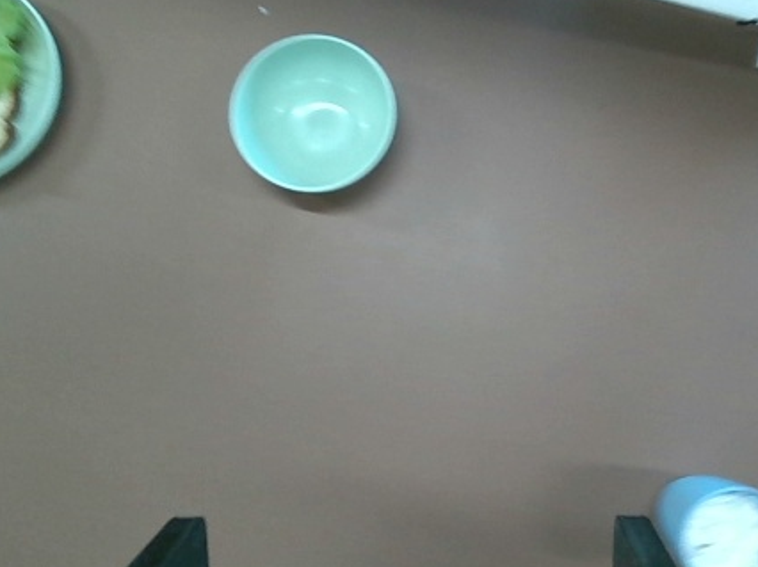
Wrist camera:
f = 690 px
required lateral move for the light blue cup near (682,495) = right
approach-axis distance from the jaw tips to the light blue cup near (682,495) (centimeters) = 37.5
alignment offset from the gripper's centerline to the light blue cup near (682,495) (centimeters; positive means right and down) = 19.1, 15.1
